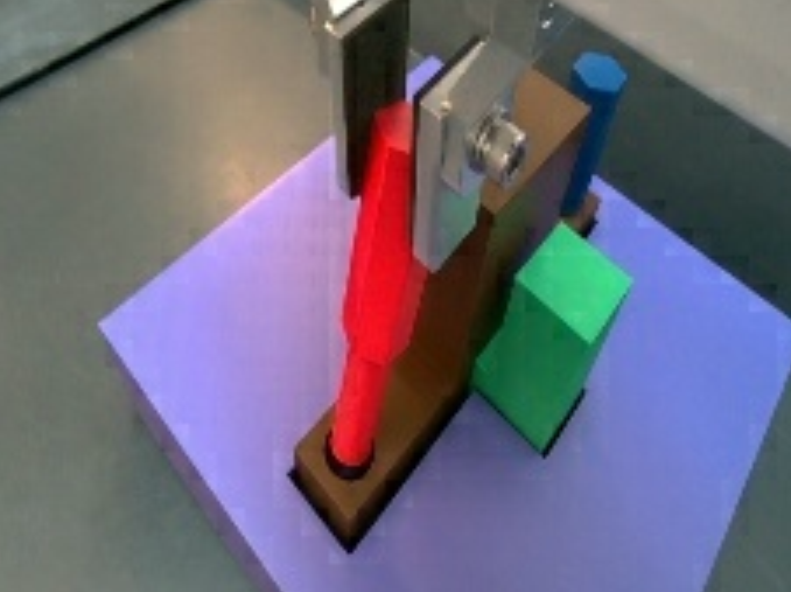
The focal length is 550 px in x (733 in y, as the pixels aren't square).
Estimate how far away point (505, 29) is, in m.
0.109
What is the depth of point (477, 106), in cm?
11.1
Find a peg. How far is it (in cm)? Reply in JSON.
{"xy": [376, 303], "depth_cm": 16.3}
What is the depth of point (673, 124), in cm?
33.4
